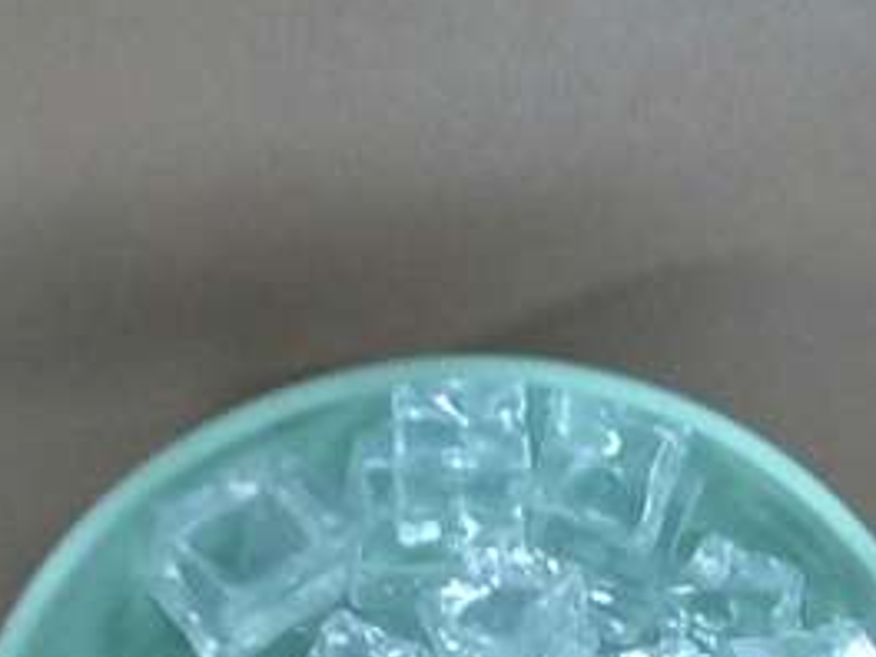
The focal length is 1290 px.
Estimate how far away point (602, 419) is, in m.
0.171
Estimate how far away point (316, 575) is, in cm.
18.3
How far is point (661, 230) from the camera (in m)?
0.211
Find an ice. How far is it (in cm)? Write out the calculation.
Location: (243, 559)
Opposite edges: (163, 608), (335, 501)
Size in pixels = sqrt((335 - 163)^2 + (608 - 501)^2) = 203 px
True size: about 2.9 cm
Depth = focal length * true size / size in pixels = 1290 * 2.9 / 203 = 18.4 cm
